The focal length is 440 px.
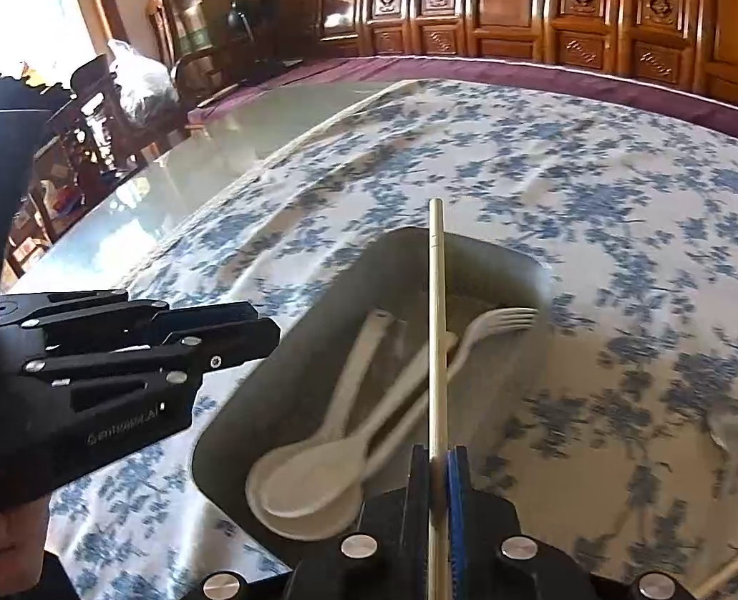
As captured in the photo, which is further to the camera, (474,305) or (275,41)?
(275,41)

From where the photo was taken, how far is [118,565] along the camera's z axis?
21.9 centimetres

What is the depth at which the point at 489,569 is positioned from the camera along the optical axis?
6.9 cm

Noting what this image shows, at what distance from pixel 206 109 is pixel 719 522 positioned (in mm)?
1714

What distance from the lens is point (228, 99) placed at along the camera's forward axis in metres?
1.443

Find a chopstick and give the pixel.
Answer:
(438, 328)

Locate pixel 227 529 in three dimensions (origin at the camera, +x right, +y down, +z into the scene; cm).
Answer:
(-8.8, 13.0, 22.5)

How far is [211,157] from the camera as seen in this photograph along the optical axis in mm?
690

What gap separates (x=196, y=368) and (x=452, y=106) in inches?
21.80

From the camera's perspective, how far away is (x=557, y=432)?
0.721 feet

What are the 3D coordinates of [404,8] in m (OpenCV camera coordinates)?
(0.082, -1.049, 1.328)

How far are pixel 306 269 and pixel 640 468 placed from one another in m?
0.298

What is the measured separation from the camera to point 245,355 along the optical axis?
7.36 inches

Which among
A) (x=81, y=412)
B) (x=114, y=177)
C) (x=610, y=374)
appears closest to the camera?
(x=81, y=412)

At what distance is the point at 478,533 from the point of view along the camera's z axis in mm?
79

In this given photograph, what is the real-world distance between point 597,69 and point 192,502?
134.0 cm

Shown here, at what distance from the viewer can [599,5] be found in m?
0.908

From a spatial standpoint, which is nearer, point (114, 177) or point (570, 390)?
point (570, 390)

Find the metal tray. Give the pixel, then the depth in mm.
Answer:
[225,443], 222 mm
